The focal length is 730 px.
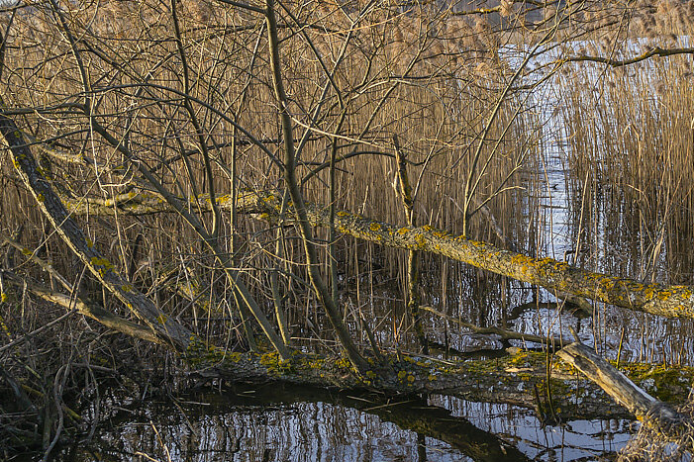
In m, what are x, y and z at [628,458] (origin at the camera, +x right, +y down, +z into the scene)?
(0.73, 0.59, 1.86)

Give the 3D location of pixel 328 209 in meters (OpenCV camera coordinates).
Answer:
(-0.08, -0.10, 3.27)

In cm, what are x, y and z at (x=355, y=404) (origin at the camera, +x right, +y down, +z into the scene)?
(4, 73, 315)

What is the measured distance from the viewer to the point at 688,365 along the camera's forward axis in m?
2.94

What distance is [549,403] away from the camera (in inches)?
110

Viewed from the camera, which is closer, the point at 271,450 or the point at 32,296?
the point at 271,450

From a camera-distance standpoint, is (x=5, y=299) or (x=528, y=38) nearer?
(x=5, y=299)

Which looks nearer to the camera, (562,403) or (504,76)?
(562,403)

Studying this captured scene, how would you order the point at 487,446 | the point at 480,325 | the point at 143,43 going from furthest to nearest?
1. the point at 480,325
2. the point at 143,43
3. the point at 487,446

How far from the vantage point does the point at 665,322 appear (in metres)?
3.89

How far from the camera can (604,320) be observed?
11.5 ft

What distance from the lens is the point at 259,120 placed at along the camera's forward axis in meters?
4.66

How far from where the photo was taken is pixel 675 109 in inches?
199

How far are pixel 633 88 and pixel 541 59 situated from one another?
1324 millimetres

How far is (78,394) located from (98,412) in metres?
0.21

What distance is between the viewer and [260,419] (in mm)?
3101

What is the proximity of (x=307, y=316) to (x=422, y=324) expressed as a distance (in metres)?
0.63

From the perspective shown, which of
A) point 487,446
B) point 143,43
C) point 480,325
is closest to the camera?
point 487,446

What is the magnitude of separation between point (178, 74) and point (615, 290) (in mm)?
1869

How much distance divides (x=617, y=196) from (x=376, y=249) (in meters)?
1.97

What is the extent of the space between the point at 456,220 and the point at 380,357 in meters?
1.90

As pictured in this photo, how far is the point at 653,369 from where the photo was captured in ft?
8.67

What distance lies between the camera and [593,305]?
320cm
